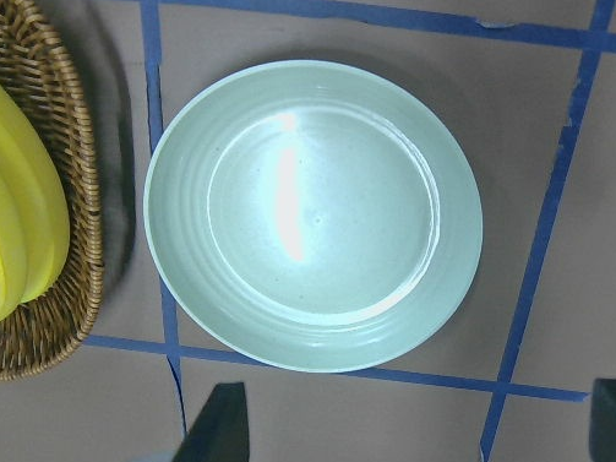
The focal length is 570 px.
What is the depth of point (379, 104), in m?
0.306
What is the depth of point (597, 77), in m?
0.308
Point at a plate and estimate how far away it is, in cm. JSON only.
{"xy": [314, 208], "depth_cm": 34.4}
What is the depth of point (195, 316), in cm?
35.6
